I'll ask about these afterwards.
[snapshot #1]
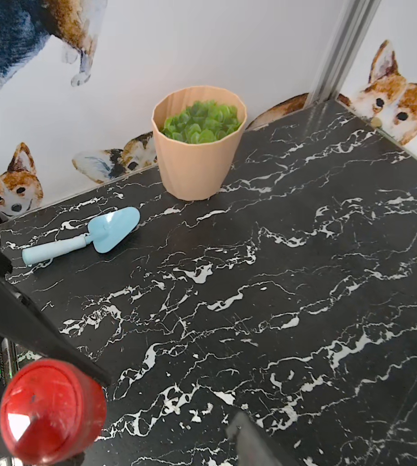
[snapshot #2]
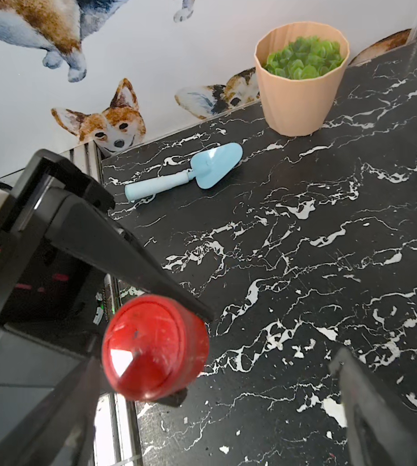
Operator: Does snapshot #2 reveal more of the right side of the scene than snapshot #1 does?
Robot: No.
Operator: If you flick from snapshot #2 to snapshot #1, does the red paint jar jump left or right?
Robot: Left.
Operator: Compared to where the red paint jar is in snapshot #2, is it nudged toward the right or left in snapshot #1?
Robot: Left.
